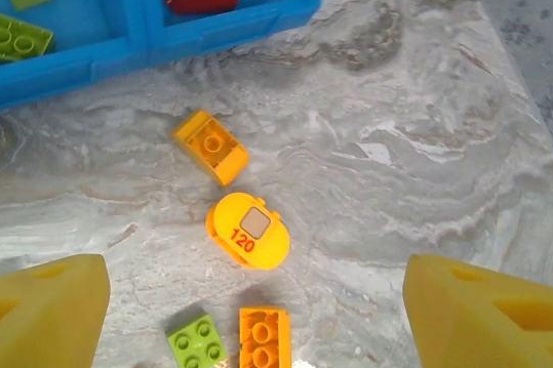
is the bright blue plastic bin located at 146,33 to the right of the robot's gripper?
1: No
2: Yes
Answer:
1: No
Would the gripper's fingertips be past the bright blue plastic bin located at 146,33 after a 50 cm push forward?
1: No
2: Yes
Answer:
2: Yes
